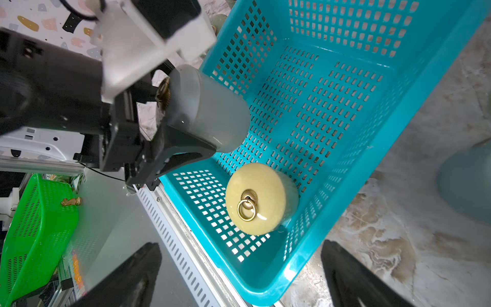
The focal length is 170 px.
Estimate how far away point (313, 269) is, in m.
0.242
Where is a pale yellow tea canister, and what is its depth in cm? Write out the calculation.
Location: (260, 199)
Opposite edges: (237, 170), (280, 223)
Apparent span = sqrt((280 - 237)^2 + (223 - 170)^2) = 68 px
True span ≈ 7.7 cm
Distance = focal length * true span / apparent span = 170 * 7.7 / 68 = 19.2 cm
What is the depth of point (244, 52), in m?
0.282
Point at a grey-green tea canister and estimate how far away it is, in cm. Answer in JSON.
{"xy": [212, 111], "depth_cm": 16.8}
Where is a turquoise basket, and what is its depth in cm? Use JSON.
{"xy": [380, 148], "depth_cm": 14.1}
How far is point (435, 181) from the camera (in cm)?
20.0
